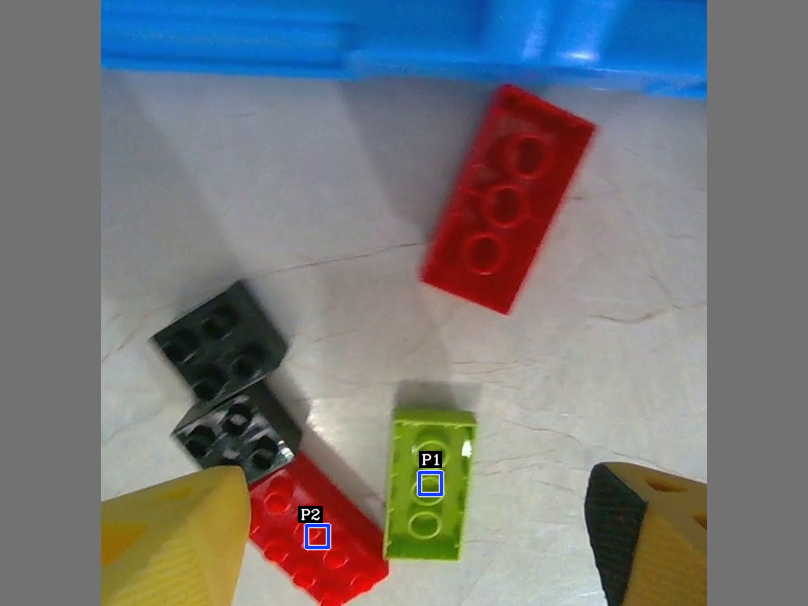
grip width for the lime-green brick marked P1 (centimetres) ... 3
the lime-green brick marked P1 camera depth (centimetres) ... 19
